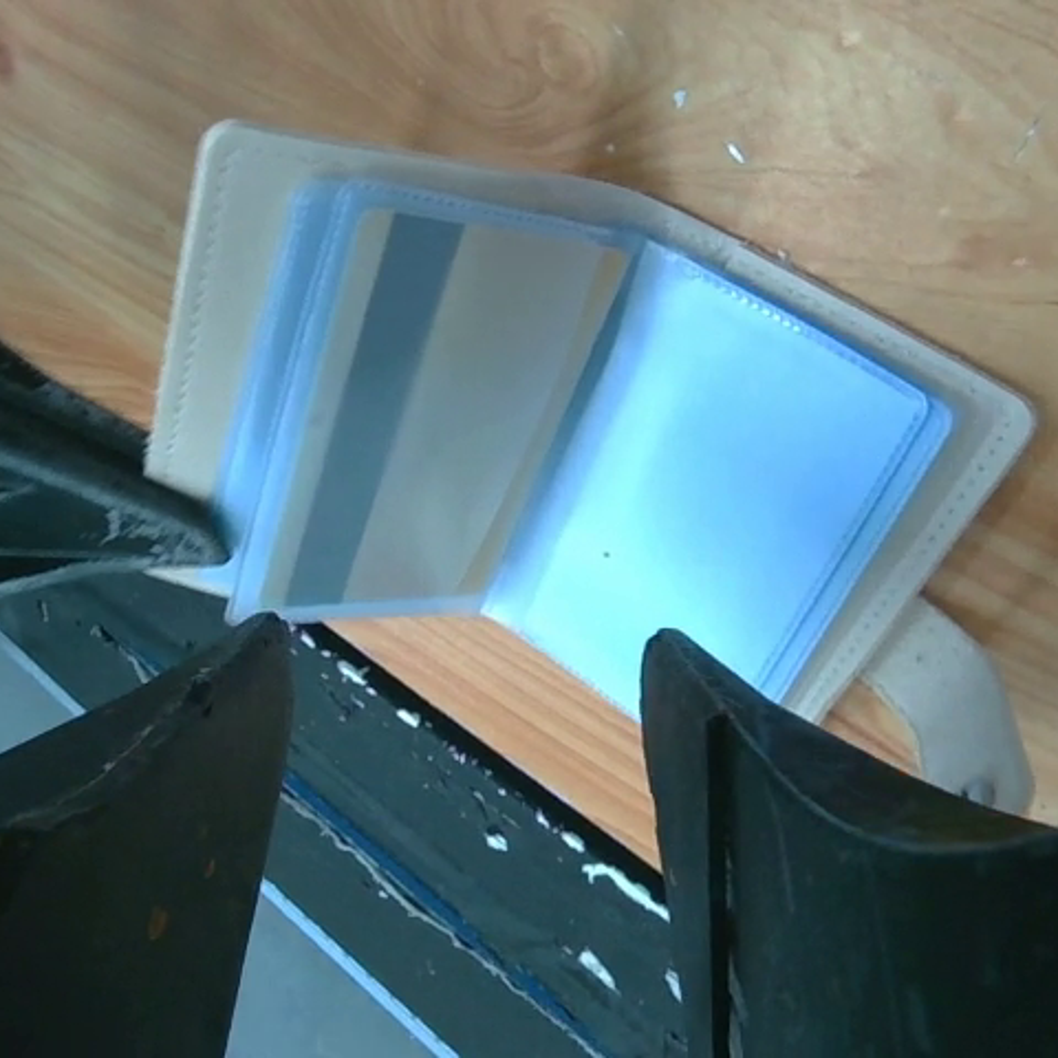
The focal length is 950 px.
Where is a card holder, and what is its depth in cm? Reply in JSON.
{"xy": [527, 417], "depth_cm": 18.6}
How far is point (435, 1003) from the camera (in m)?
0.309
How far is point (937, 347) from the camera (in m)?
0.156
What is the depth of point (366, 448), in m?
0.175
